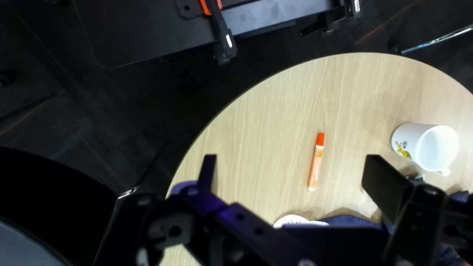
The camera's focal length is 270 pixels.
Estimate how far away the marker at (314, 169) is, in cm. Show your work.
Physical size ≈ 13.3 cm
Edges: (310, 191), (322, 132)
Size in the image = √((322 − 310)² + (191 − 132)²) = 60 px
Depth = focal length × physical size / size in the image = 270 × 13.3 / 60 = 59.9 cm
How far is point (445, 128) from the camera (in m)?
0.534
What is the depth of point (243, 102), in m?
0.550
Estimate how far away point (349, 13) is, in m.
0.449
